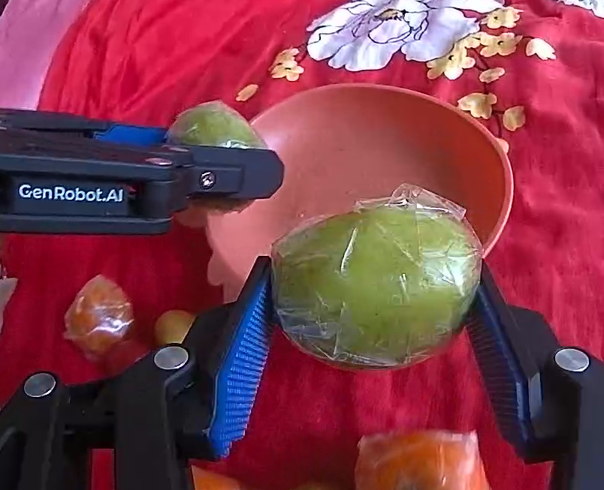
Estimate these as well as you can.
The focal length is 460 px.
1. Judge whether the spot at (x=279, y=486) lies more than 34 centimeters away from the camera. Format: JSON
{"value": false}
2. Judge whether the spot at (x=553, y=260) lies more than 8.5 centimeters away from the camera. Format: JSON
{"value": true}
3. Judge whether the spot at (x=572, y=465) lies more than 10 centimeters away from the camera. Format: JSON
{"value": false}
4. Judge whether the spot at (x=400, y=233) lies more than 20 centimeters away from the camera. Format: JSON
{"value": false}
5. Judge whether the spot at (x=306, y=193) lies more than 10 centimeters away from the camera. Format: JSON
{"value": true}
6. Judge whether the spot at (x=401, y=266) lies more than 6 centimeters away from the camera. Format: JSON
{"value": true}
